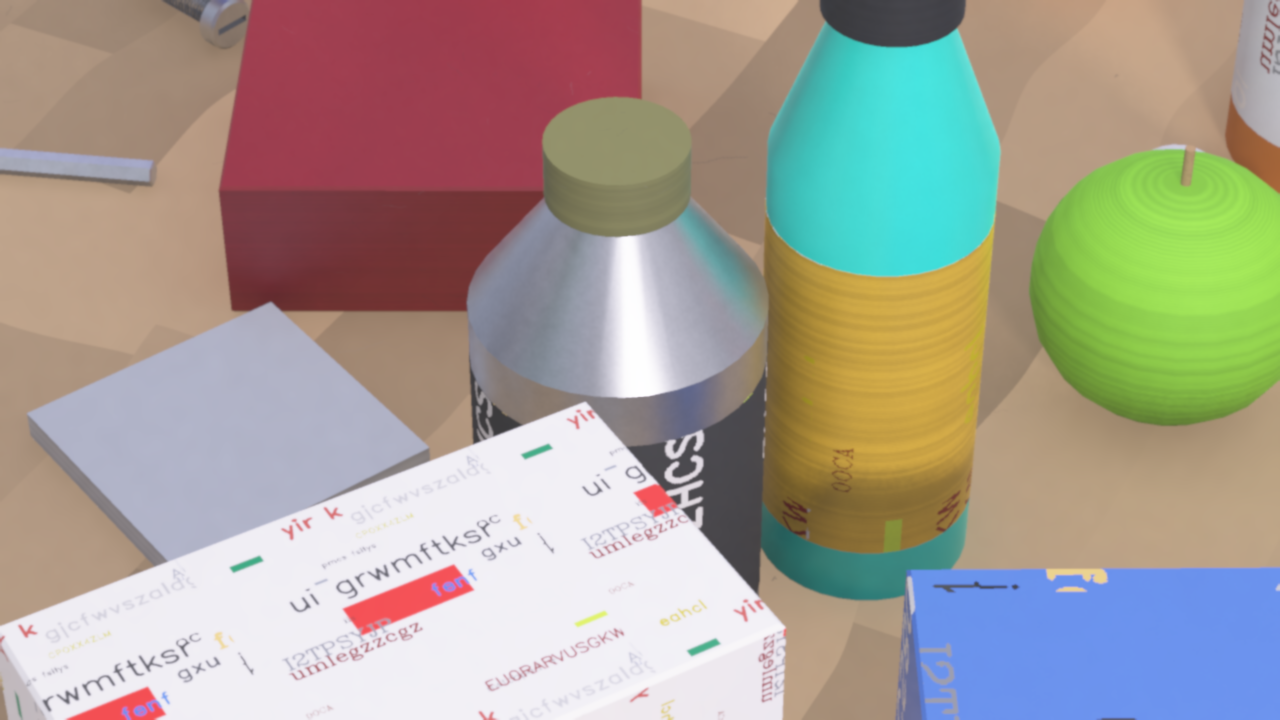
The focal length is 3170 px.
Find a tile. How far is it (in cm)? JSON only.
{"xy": [223, 436], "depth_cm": 76.0}
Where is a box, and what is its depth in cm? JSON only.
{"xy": [400, 140], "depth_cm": 79.7}
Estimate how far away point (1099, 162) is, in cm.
85.7
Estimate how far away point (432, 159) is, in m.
0.79
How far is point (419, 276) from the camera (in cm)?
80.0
